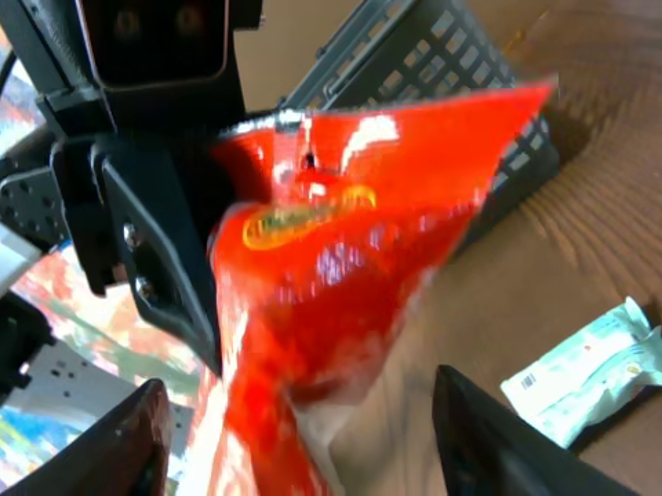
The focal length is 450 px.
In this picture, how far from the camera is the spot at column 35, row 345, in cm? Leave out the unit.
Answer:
40.3
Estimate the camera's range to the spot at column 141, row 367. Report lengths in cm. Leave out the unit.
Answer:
118.6
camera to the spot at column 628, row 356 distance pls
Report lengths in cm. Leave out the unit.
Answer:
34.1
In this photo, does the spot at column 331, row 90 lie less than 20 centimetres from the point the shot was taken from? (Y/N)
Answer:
N
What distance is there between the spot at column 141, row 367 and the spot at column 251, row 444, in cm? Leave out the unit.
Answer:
126.6
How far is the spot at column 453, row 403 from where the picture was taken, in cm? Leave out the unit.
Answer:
8.4
